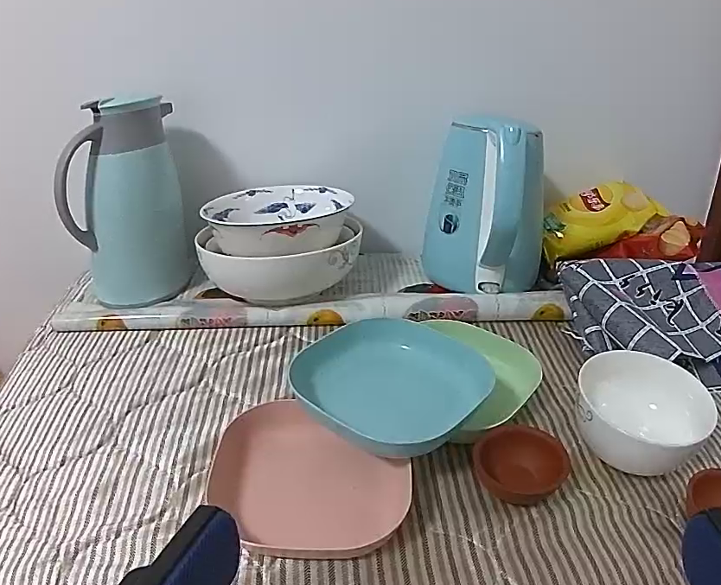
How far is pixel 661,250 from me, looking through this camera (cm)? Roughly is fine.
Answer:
The camera is 58 centimeters from pixel 661,250.
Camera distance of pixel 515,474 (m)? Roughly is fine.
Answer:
Roughly 0.37 meters.
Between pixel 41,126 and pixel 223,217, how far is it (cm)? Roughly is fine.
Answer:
Looks like 33 centimeters.
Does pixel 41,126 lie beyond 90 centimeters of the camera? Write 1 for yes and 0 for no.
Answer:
0
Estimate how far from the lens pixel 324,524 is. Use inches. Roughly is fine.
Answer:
Looks like 13 inches.
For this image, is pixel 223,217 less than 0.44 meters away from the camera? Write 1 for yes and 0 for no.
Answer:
0
